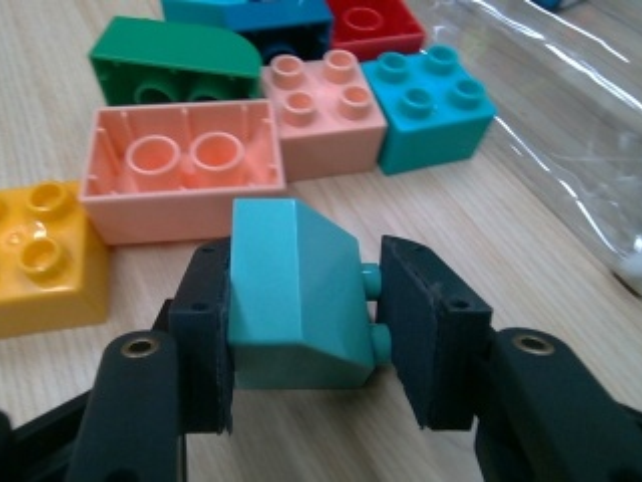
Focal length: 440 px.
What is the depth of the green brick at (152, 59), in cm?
12.3
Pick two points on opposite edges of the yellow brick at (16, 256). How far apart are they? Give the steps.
Physical span: about 3.5 cm
Endpoints: (8, 190), (25, 331)
Span in pixels = sqrt((25 - 8)^2 + (331 - 190)^2) = 142 px
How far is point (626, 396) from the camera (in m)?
0.102
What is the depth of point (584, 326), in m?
0.111
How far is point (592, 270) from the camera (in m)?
0.120
